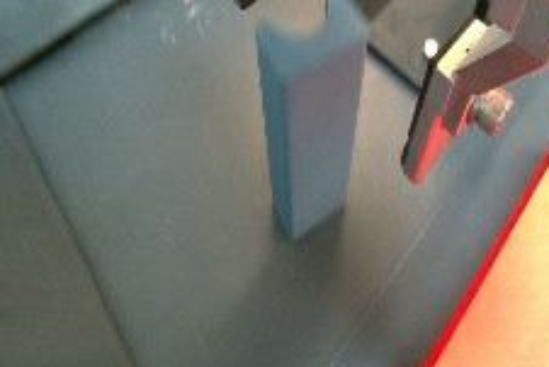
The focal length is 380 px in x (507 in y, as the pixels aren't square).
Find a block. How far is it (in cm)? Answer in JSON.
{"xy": [309, 86], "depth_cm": 14.1}
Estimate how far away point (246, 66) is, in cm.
27.1
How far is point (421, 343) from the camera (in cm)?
18.9
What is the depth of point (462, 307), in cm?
17.0
